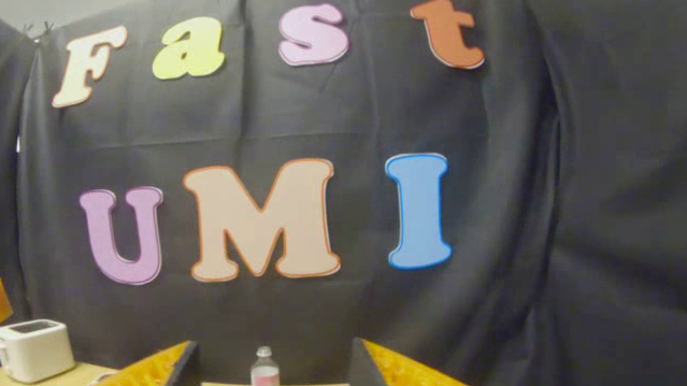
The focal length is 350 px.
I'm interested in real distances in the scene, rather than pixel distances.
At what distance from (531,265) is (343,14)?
3.244ft

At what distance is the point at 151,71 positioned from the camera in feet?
2.83

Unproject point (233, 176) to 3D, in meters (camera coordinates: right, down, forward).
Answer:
(-0.277, -0.048, 0.850)

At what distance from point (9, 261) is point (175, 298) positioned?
626mm

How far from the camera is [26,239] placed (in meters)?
0.75

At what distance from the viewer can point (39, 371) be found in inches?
20.24

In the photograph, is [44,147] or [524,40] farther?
[524,40]

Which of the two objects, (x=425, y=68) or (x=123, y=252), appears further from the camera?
(x=425, y=68)

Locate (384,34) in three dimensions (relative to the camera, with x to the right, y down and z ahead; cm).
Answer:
(14.3, -52.7, 93.4)

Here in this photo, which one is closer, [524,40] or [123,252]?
[123,252]

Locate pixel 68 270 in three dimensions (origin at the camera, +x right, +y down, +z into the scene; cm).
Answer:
(-80.0, 26.3, 76.5)

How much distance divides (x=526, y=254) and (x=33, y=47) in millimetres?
1904

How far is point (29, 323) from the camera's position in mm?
604

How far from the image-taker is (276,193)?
85.5cm

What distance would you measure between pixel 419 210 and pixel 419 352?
43.2cm

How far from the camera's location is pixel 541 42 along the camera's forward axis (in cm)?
92.4

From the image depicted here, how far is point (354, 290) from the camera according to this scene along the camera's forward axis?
0.84 metres

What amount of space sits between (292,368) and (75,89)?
116.4 cm

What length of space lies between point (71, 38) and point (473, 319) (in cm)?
169.0

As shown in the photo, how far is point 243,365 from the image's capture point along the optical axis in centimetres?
79.2

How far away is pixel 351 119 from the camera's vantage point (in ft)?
2.94
